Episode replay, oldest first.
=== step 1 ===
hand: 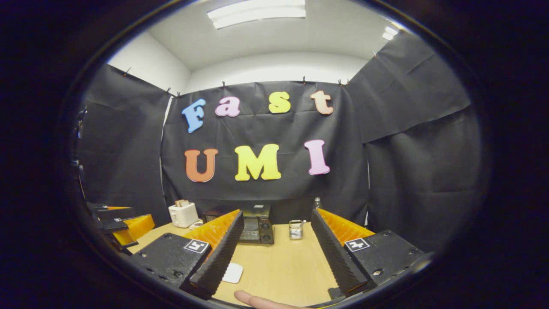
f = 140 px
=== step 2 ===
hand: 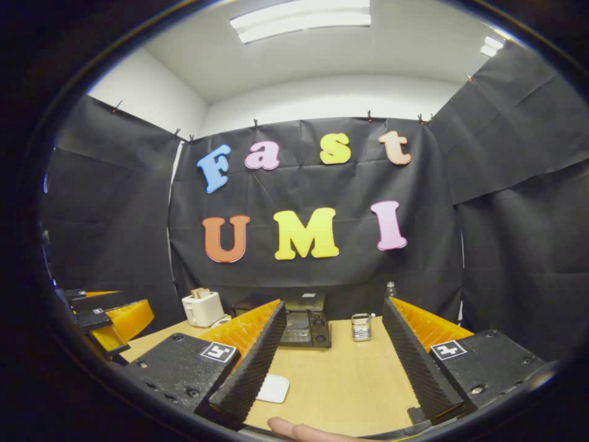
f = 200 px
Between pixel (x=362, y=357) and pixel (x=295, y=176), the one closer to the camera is pixel (x=362, y=357).
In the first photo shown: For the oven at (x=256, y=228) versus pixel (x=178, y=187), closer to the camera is the oven at (x=256, y=228).
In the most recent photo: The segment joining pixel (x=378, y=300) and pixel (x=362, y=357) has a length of 516 mm.
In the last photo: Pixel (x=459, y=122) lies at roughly 733 mm from the camera.
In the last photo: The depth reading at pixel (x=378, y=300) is 929 mm.
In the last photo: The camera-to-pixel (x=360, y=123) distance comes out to 1262 mm.
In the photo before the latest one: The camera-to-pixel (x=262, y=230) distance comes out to 566 mm.
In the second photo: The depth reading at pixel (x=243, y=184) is 1241 mm.
